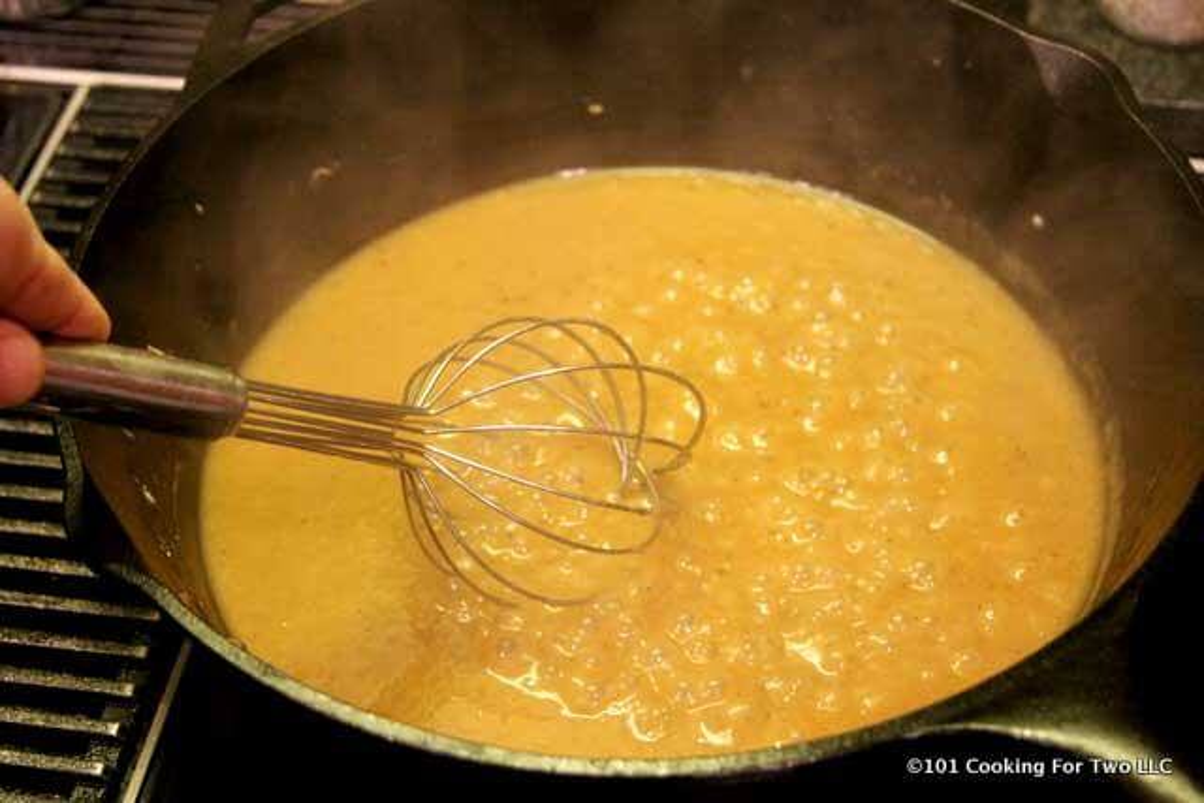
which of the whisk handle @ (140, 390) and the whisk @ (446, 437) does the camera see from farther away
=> the whisk
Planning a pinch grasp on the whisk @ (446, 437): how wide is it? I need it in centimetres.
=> about 7.2 cm
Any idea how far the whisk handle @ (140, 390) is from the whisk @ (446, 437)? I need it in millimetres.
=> about 168 mm
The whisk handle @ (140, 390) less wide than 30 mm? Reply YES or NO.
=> YES
